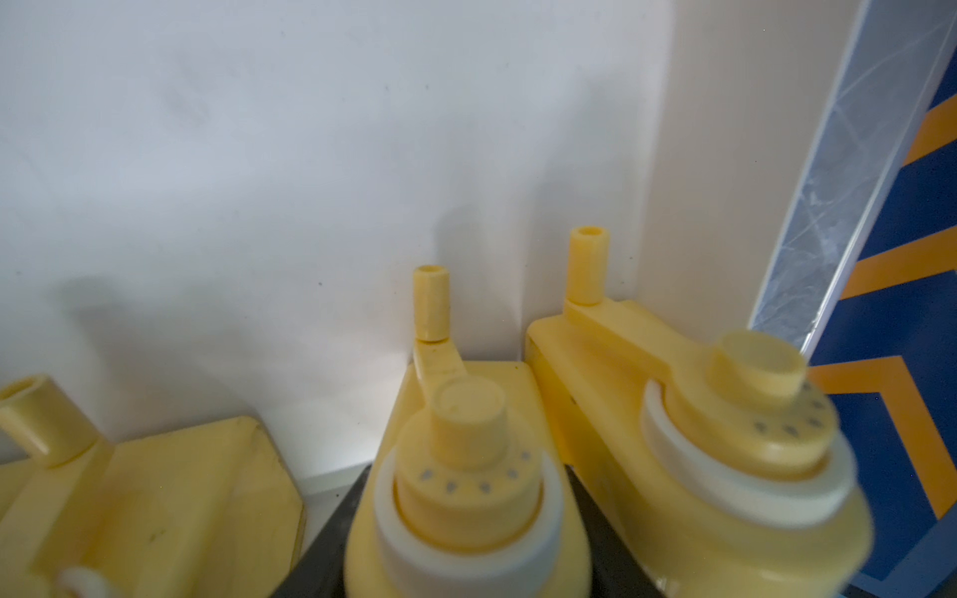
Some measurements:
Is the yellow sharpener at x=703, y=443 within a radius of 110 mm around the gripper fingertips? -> Yes.
